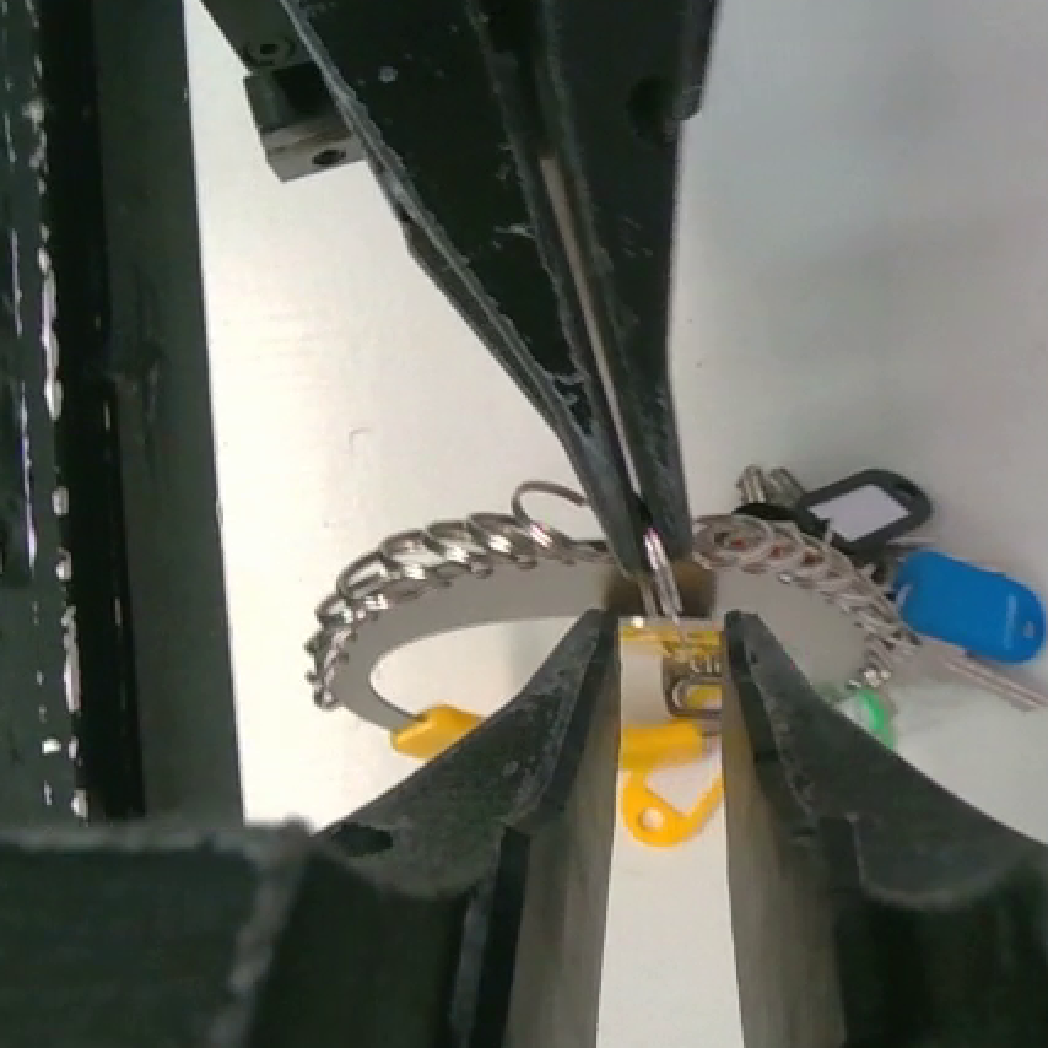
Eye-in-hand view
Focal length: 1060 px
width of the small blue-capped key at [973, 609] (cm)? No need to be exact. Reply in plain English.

Approximately 2 cm.

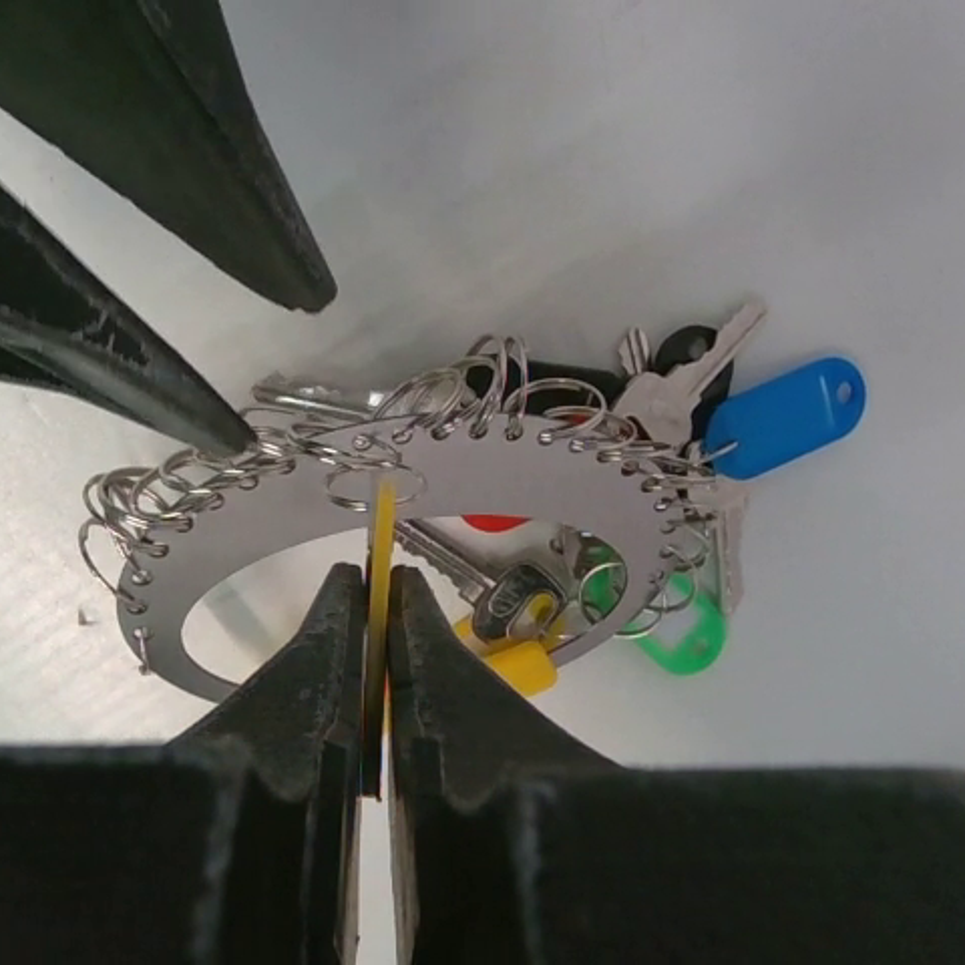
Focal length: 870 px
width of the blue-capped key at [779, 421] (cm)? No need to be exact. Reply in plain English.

Approximately 2 cm.

